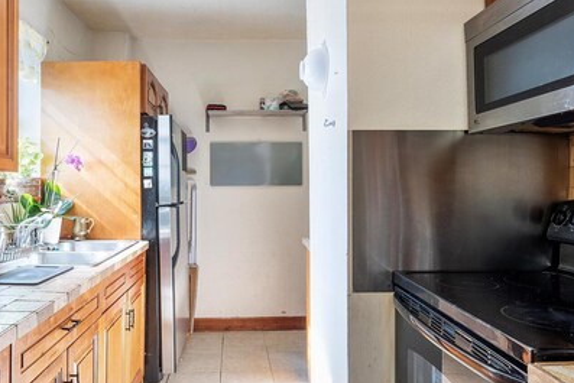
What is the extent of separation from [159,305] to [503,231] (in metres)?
1.90

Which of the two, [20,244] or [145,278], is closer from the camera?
[20,244]

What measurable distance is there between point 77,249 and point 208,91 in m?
1.81

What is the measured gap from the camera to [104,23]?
3193 mm

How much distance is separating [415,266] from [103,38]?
3000mm

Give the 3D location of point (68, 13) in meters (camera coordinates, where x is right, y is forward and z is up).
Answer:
(-1.53, 2.88, 1.24)

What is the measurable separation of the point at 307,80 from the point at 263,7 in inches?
52.8

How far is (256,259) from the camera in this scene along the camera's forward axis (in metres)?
3.70

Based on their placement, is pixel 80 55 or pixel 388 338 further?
pixel 80 55

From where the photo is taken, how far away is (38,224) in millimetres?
2021

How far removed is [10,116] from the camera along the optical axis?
153 centimetres

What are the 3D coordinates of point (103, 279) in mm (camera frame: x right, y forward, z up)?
(-743, 1683, -355)

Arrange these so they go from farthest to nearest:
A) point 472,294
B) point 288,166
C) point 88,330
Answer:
point 288,166 > point 88,330 > point 472,294

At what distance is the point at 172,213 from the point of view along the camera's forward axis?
2.69 meters

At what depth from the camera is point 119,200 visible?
2.55 m

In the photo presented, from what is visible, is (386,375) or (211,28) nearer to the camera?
(386,375)

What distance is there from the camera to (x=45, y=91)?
2522 mm

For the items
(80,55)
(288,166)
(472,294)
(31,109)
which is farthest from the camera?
(288,166)

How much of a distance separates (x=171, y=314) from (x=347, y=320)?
59.4 inches

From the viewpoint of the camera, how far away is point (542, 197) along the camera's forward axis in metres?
1.66

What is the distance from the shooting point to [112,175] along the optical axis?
8.38ft

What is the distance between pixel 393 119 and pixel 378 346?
803 millimetres

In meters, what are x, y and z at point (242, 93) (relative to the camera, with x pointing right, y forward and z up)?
(-0.39, 3.67, 0.83)
